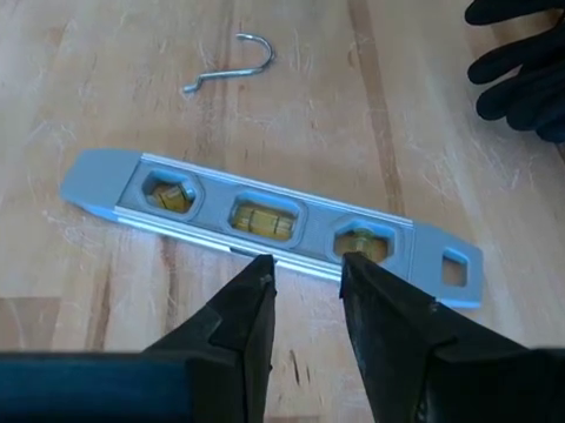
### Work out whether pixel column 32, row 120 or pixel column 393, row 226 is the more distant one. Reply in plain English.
Measured from the camera, the farther of pixel column 32, row 120 and pixel column 393, row 226 is pixel column 32, row 120.

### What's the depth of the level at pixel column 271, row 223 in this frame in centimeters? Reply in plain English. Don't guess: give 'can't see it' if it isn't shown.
The level at pixel column 271, row 223 lies at roughly 20.4 centimeters from the camera.

